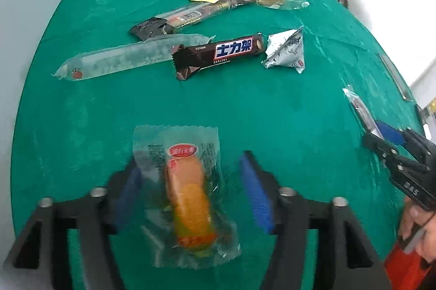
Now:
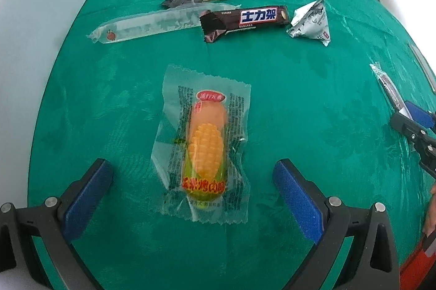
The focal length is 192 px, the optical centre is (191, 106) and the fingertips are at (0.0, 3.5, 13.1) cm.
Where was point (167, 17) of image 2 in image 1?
[137, 51]
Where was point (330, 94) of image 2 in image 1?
[304, 126]
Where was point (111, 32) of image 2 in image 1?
[77, 71]
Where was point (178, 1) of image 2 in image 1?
[148, 29]
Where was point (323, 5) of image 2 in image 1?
[300, 34]
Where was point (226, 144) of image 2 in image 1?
[208, 196]
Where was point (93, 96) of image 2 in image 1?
[67, 145]
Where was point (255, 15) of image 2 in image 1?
[230, 49]
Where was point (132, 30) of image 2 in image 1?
[101, 66]
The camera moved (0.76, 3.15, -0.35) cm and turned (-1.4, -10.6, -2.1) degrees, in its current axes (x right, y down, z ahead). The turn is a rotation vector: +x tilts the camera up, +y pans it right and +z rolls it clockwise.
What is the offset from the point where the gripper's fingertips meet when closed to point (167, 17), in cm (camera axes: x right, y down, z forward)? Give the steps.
Same point in image 1: (137, 51)
Lens distortion: too large to triangulate
Depth ≈ 17.0 cm
Right of the camera ≈ -2.3 cm
Down from the camera ≈ -8.6 cm
From the fingertips = (right, down, depth) − fingertips = (-2.3, -8.6, 17.0) − (0.0, 3.5, 13.1) = (-2.3, -12.1, 3.9) cm
Between the fingers? no
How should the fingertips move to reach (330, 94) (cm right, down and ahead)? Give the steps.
Same point in image 1: (304, 126)
Lens distortion: too large to triangulate
Depth ≈ 14.0 cm
Right of the camera ≈ 12.6 cm
Down from the camera ≈ -1.1 cm
From the fingertips = (right, down, depth) − fingertips = (12.6, -1.1, 14.0) − (0.0, 3.5, 13.1) = (12.6, -4.6, 0.9) cm
Between the fingers? no
